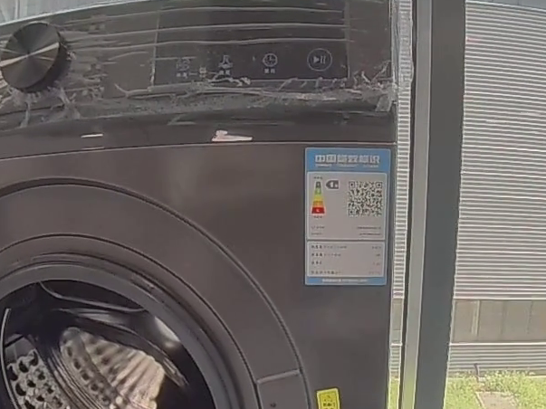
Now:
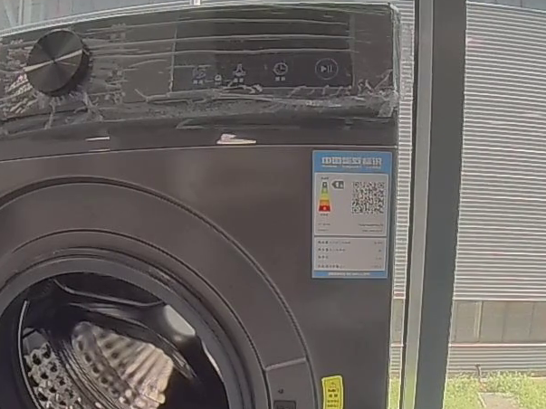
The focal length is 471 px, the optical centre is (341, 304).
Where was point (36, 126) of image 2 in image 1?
[12, 124]
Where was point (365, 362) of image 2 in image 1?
[363, 372]
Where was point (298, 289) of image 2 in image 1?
[291, 296]
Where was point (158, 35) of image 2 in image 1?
[140, 26]
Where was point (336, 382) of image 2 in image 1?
[331, 396]
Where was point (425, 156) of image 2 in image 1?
[423, 156]
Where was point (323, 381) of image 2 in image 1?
[318, 395]
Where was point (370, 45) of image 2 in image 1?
[366, 35]
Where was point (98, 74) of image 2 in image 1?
[76, 68]
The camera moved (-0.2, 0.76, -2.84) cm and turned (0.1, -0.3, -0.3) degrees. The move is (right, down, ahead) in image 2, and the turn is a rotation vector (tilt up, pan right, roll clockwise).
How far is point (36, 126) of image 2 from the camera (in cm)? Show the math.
In image 1: (12, 124)
Lens distortion: too large to triangulate
Depth ≈ 36.5 cm
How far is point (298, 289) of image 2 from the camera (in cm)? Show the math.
In image 1: (291, 296)
Lens distortion: small
With the camera's turn undone = (291, 296) rotated by (-0.1, 0.3, 0.3) degrees = (294, 297)
Parallax in y = 297 - 289 = 8 px, too small to triangulate
Depth ≈ 41.9 cm
